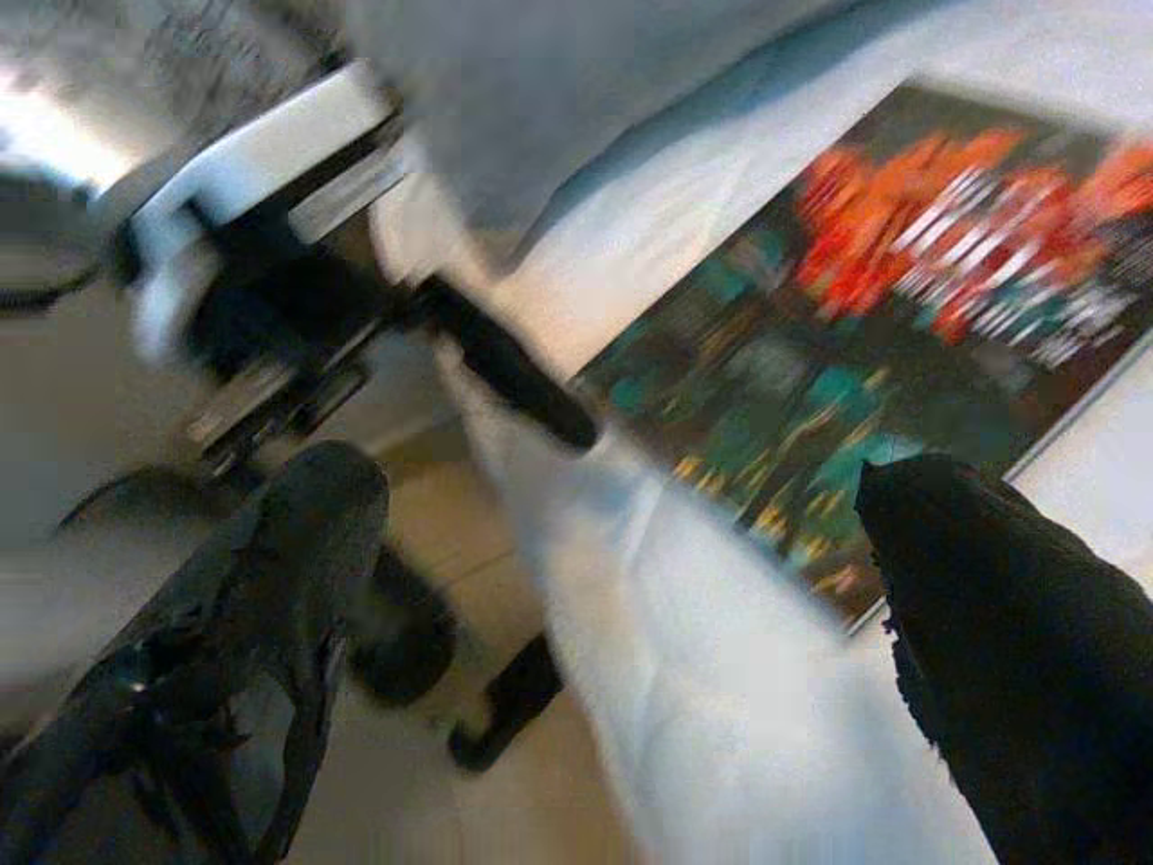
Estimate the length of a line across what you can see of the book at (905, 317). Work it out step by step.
Physical span ≈ 20.2 cm
Endpoints: (715, 502), (1100, 130)
Span in pixels = √((1100 − 715)² + (502 − 130)²) = 535 px
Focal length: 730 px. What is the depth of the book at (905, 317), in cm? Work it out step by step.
Depth = focal length × physical span ÷ span in pixels = 730 × 20.2 ÷ 535 = 27.6 cm
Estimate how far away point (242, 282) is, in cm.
17.0
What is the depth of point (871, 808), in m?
0.200
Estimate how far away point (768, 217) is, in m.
0.303
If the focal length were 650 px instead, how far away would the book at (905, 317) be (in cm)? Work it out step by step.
Depth = focal length × physical span ÷ span in pixels = 650 × 20.2 ÷ 535 = 24.5 cm
